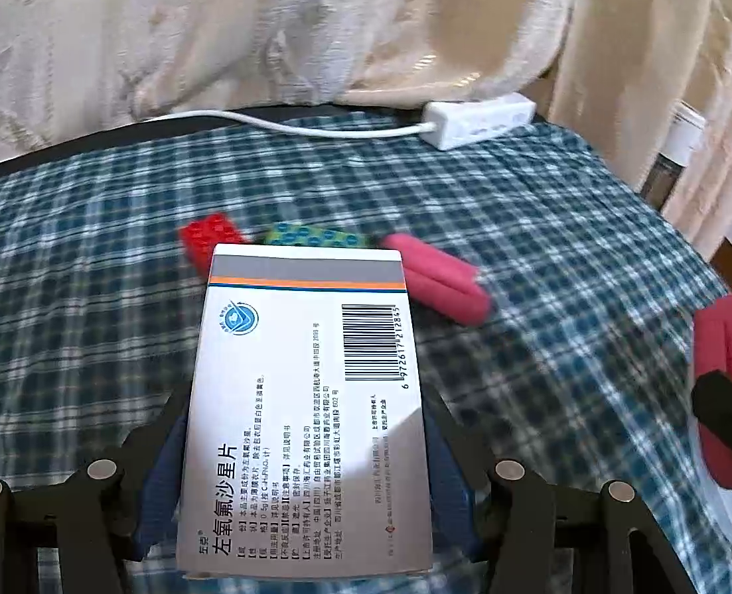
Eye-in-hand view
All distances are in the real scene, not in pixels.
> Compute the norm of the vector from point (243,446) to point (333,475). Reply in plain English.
~0.9 in
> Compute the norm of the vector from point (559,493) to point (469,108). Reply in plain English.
~15.5 in
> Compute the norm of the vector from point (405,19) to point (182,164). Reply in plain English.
~11.8 in
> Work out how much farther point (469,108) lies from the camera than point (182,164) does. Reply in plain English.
Looks like 2.5 in.
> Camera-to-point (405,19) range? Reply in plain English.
The camera is 15.3 in from point (405,19).
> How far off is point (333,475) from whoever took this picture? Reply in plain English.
Close to 3.7 in.
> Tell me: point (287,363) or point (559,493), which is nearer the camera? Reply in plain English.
That's point (559,493).
